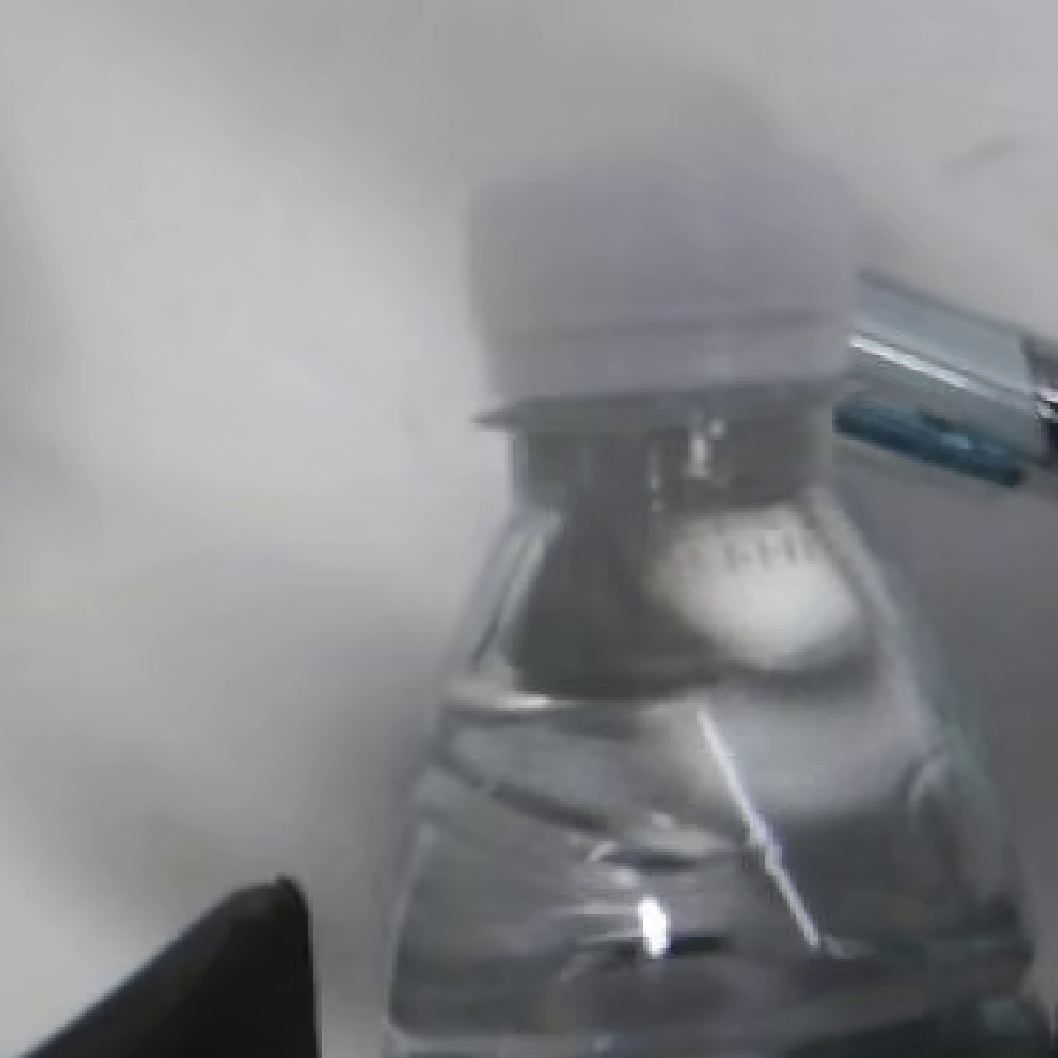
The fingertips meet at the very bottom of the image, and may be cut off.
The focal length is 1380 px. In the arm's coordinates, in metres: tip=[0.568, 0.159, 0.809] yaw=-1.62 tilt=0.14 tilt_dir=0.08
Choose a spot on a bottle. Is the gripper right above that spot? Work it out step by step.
Bottle: pixel (661, 777)
Spot straight below the gripper: (684, 988)
Error right in the image ≈ -0.003 m
Error up in the image ≈ 0.015 m
Image right, in the arm's axes = (cos(yaw), sin(yaw)) = (cos(-1.62), sin(-1.62)) = (-0.049, -0.999)
Image up, in the arm's axes = (-sin(yaw), cos(yaw)) = (0.999, -0.049)
Move = error right · image right + error up · image up = -0.003 · (-0.049, -0.999) + 0.015 · (0.999, -0.049) = (0.015, 0.002) m
Target = tip + move = (0.568, 0.159) + (0.015, 0.002) = (0.583, 0.161) m
Length of the move = √(0.015² + 0.002²) = 0.015 m
Lined up (within 0.02 m)? 0.015 < 0.02, so yes
